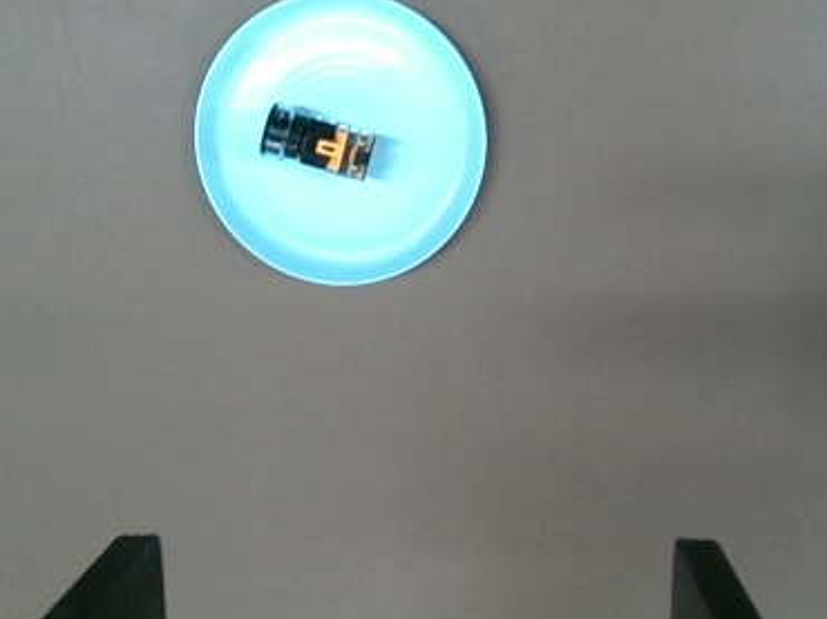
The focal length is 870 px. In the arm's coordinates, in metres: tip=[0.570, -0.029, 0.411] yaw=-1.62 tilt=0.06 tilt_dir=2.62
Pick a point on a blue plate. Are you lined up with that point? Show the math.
Blue plate: at (354, 59)
Where the gripper would land: (474, 264)
Error right in the image ~ -0.073 m
Error up in the image ~ 0.135 m
Image right, in the arm's axes = (cos(yaw), sin(yaw)) = (cos(-1.62), sin(-1.62)) = (-0.049, -0.999)
Image up, in the arm's axes = (-sin(yaw), cos(yaw)) = (0.999, -0.049)
Move = error right * image right + error up * image up = -0.073 * (-0.049, -0.999) + 0.135 * (0.999, -0.049) = (0.138, 0.066) m
Target = tip + move = (0.570, -0.029) + (0.138, 0.066) = (0.708, 0.037) m
Distance to move = sqrt(0.138**2 + 0.066**2) = 0.153 m
Lined up (within 0.02 m)? 0.153 >= 0.02, so no
